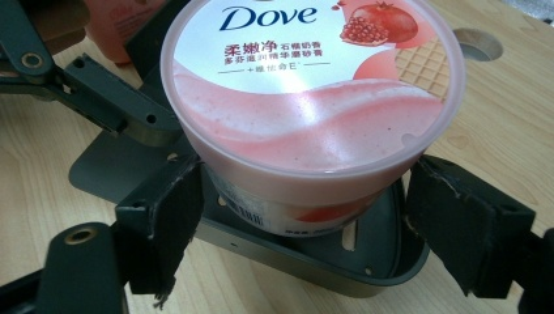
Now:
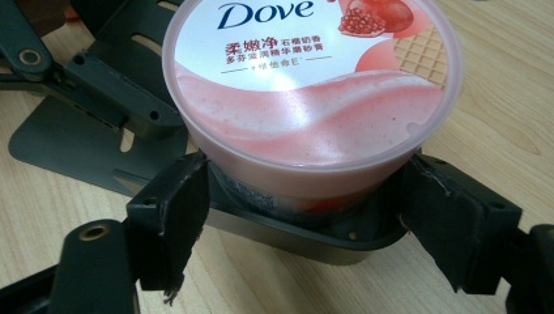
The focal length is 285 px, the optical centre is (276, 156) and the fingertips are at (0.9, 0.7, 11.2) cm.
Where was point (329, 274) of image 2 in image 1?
[348, 305]
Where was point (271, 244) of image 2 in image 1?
[297, 275]
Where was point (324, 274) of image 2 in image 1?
[343, 305]
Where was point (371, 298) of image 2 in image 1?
out of view
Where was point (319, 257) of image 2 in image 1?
[338, 288]
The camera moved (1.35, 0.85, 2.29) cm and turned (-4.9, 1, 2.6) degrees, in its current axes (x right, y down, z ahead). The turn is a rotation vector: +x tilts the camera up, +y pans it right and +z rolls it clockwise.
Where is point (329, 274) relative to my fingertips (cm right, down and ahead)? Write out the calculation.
Match in image 1: (348, 305)
Lens distortion: small
With the camera's turn undone = (348, 305) rotated by (4.9, -1, -2.6) degrees = (346, 272)
Disparity in x = 346 - 329 = 17 px
Pixels from centre = 346 - 276 = 70 px
Depth = (focal length * move right - pixels from centre * move ahead) / disparity = (285 * 1.35 - 70 * 2.29) / 17 = (384.75 - 160.3) / 17 = 224.45 / 17 = 13.2 cm
Right of the camera = (x - centre x) * depth / focal length = (329 - 276) * 13.2 / 285 = 2.5 cm
Down from the camera = (y - centre y) * depth / focal length = (274 - 156) * 13.2 / 285 = 5.5 cm
From the fingertips = (right, down, depth) - fingertips = (2.5, 5.5, 13.2) - (0.9, 0.7, 11.2) = (1.6, 4.8, 2.0) cm
Between the fingers? no
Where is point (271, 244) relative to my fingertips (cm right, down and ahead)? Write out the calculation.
Match in image 1: (297, 275)
Lens distortion: small
With the camera's turn undone = (297, 275) rotated by (4.9, -1, -2.6) degrees = (296, 246)
Disparity in x = 296 - 271 = 25 px
Pixels from centre = 296 - 276 = 20 px
Depth = (focal length * move right - pixels from centre * move ahead) / disparity = (285 * 1.35 - 20 * 2.29) / 25 = (384.75 - 45.8) / 25 = 338.95 / 25 = 13.6 cm
Right of the camera = (x - centre x) * depth / focal length = (271 - 276) * 13.6 / 285 = -0.2 cm
Down from the camera = (y - centre y) * depth / focal length = (244 - 156) * 13.6 / 285 = 4.2 cm
From the fingertips = (right, down, depth) - fingertips = (-0.2, 4.2, 13.6) - (0.9, 0.7, 11.2) = (-1.1, 3.5, 2.4) cm
Between the fingers? no
